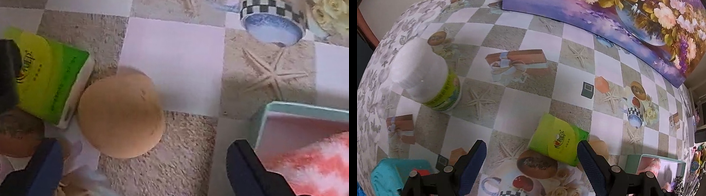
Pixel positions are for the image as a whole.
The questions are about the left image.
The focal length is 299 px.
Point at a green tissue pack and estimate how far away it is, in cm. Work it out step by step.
Location: (54, 81)
Edges: (28, 112), (53, 39)
Size in the image = √((53 - 28)² + (112 - 39)²) = 77 px
Real size ≈ 4.6 cm
Distance from the camera = focal length × real size / size in the image = 299 × 4.6 / 77 = 17.9 cm
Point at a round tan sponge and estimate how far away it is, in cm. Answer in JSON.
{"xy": [120, 119], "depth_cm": 16.3}
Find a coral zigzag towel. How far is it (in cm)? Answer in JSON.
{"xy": [322, 163], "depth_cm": 11.6}
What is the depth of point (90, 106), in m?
0.168
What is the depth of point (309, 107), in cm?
13.9
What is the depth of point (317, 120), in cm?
15.7
